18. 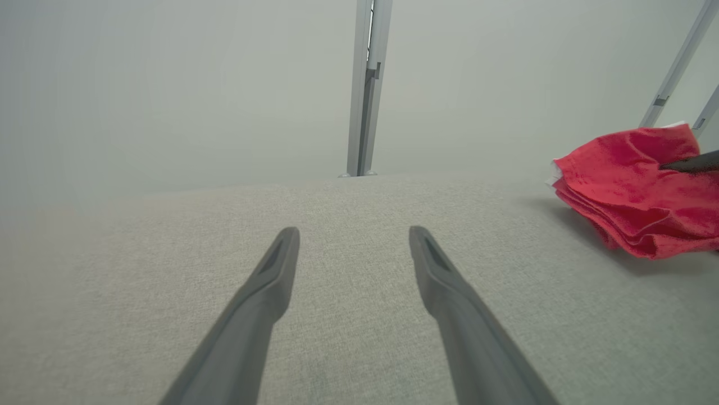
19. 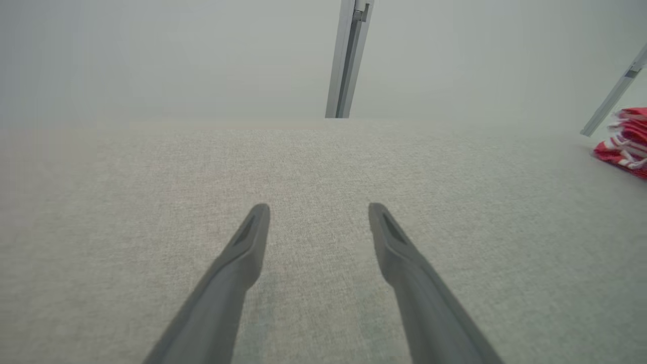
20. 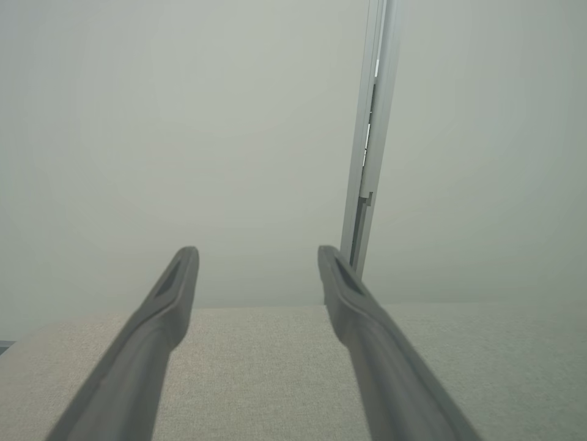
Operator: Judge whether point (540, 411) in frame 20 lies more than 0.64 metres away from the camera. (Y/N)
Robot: N
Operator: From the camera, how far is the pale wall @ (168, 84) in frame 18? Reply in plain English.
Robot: The distance from the camera to the pale wall @ (168, 84) in frame 18 is 0.482 metres.
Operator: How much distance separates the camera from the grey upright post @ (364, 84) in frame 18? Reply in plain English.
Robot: Relative to the camera, the grey upright post @ (364, 84) in frame 18 sits at a depth of 0.599 metres.
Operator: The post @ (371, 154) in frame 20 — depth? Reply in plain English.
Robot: The post @ (371, 154) in frame 20 has a depth from the camera of 0.653 metres.
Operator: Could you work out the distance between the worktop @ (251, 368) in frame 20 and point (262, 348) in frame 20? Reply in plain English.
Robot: The segment joining the worktop @ (251, 368) in frame 20 and point (262, 348) in frame 20 has a length of 0.035 metres.
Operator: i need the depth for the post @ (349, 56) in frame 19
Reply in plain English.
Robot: From where the picture was taken, the post @ (349, 56) in frame 19 is about 0.559 metres away.
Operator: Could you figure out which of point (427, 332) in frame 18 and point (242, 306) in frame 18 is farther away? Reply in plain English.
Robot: Between point (427, 332) in frame 18 and point (242, 306) in frame 18, the one lying at greater depth is point (427, 332) in frame 18.
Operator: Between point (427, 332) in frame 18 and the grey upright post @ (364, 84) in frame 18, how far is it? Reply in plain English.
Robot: In the real scene, the grey upright post @ (364, 84) in frame 18 and point (427, 332) in frame 18 are separated by 0.533 metres, point to point.
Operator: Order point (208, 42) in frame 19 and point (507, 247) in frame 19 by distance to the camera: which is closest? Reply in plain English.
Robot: Of point (507, 247) in frame 19 and point (208, 42) in frame 19, the one nearer the lens is point (507, 247) in frame 19.
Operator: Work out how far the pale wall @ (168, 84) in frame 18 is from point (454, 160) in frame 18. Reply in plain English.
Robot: A string stretched from the pale wall @ (168, 84) in frame 18 to point (454, 160) in frame 18 would measure 0.665 metres.
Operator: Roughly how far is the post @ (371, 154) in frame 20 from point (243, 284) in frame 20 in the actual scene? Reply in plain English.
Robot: The segment joining the post @ (371, 154) in frame 20 and point (243, 284) in frame 20 has a length of 0.405 metres.
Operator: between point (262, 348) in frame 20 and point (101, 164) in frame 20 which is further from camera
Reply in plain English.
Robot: Measured from the camera, the farther of point (262, 348) in frame 20 and point (101, 164) in frame 20 is point (101, 164) in frame 20.
